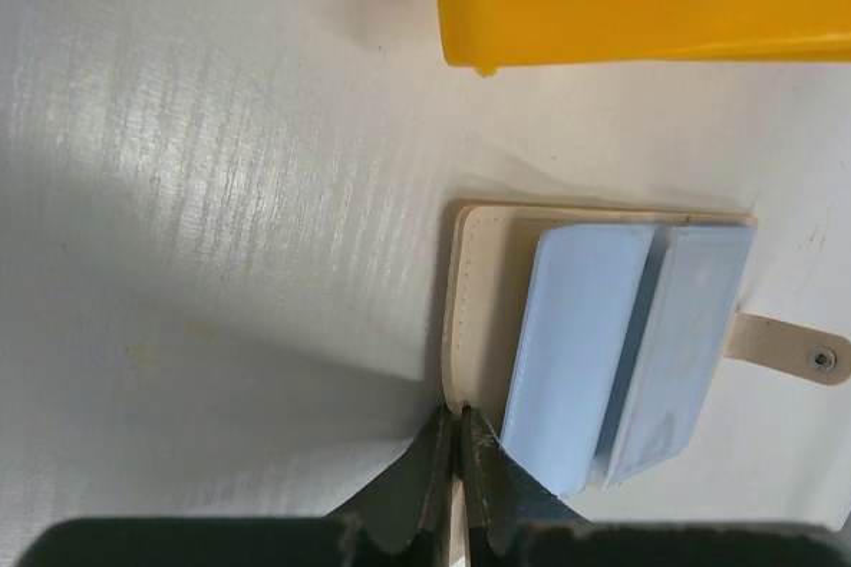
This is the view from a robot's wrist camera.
The Euclidean distance from the gripper fingertips to the yellow bin seen at (490, 35) is 3.7 inches.
